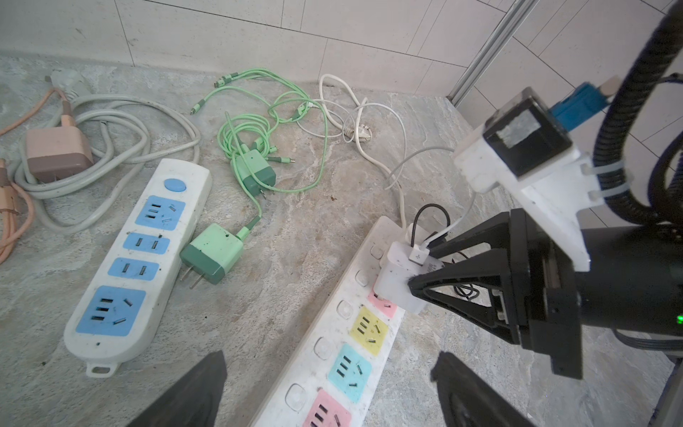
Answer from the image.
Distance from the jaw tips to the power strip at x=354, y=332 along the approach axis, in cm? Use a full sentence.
The forward distance from the fingertips along the approach axis to the power strip at x=354, y=332 is 10.0 cm.
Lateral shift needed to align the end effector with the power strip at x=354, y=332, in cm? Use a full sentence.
Compared with the fingertips, the power strip at x=354, y=332 sits off to the side by 2.2 cm to the right.
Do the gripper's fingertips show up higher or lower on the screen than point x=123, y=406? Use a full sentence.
The gripper's fingertips are higher in the frame.
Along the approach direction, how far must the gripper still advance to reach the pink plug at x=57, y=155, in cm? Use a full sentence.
The along-axis distance from the fingertips to the pink plug at x=57, y=155 works out to 16.9 cm.
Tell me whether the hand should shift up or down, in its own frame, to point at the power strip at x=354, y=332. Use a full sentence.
In the gripper's frame, the vertical direction toward the power strip at x=354, y=332 is down.
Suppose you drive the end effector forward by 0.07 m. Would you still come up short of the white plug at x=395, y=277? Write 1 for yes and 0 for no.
1
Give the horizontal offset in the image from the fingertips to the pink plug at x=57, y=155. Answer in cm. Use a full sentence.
The sideways correction needed to align the end effector with the pink plug at x=57, y=155 is 26.1 cm to the left.
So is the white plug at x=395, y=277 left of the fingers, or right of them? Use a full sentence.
The side of the gripper that the white plug at x=395, y=277 is on is the right.
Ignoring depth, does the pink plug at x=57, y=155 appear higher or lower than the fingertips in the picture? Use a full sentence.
In the picture, the pink plug at x=57, y=155 appears higher than the fingertips.
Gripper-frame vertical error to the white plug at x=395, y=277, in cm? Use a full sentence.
The up/down offset of the white plug at x=395, y=277 from the tool axis, in gripper coordinates, is 6.4 cm down.
